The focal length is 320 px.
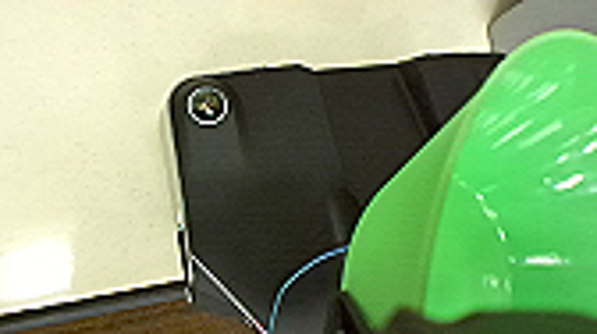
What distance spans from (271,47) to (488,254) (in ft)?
2.423

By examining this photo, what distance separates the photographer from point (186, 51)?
0.755 meters

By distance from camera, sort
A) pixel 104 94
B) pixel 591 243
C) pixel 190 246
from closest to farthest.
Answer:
pixel 591 243
pixel 190 246
pixel 104 94

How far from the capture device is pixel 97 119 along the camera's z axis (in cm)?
68.1

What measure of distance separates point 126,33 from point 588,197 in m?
0.845

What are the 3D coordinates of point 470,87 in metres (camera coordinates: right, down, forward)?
(0.304, -0.141, 0.567)

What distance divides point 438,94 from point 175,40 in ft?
1.931

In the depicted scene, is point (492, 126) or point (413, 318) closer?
point (413, 318)

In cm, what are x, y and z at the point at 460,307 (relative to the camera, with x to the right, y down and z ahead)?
(8.8, 7.7, 17.6)

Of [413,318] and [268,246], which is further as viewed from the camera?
[268,246]

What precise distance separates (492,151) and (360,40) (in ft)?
2.561

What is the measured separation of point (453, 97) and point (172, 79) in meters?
0.587

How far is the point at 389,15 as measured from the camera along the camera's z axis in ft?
2.986

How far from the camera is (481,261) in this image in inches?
7.14

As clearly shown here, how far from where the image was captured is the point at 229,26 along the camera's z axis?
78.8 cm

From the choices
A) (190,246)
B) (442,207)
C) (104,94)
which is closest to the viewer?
(442,207)

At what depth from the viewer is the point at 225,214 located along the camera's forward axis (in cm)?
41.2

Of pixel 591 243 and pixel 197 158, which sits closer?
pixel 591 243

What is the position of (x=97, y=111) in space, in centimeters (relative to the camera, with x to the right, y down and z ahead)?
(-42.5, -11.7, 68.3)

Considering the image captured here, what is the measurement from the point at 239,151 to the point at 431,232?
36.0 centimetres

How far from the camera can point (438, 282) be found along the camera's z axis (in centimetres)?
17.4

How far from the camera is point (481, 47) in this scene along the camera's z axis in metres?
0.976

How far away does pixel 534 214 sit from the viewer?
0.177 m
